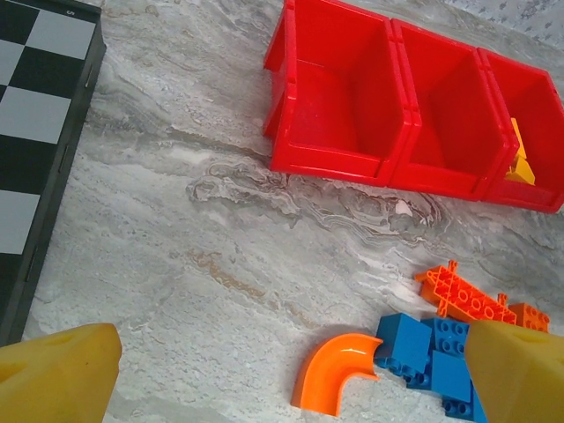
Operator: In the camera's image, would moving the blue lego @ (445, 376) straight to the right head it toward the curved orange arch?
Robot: No
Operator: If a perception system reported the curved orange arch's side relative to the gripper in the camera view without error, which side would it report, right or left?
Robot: Right
